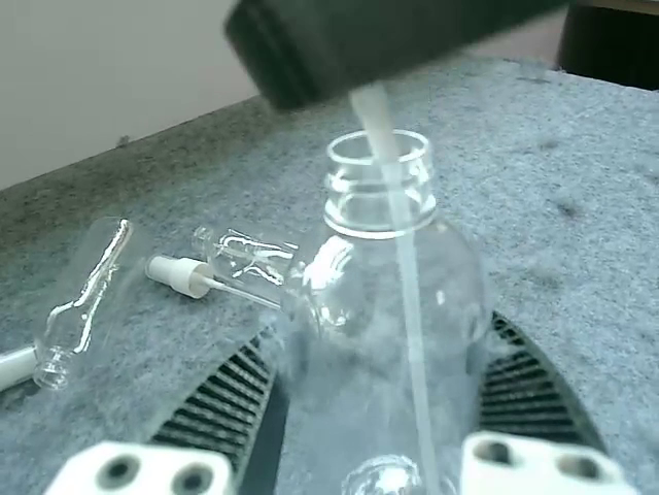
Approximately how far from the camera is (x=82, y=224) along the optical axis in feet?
1.187

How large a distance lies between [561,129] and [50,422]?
477 millimetres

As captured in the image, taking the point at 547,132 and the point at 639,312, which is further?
the point at 547,132

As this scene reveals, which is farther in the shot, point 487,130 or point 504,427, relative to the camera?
point 487,130

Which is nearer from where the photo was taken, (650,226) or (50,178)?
(650,226)

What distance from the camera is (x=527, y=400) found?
0.302ft

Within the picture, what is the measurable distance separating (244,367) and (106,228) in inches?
11.57

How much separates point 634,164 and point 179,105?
437 mm

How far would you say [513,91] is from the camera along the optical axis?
0.542m

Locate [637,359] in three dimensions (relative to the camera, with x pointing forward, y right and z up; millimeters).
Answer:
(245, 163, -59)

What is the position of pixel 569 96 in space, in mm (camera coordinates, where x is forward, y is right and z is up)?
(522, 270, 169)

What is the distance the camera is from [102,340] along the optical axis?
0.888ft

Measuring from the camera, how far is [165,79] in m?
0.468

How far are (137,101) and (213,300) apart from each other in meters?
0.267

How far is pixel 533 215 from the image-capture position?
1.147 feet

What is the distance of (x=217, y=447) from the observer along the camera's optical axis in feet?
0.284

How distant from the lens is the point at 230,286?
0.302 meters

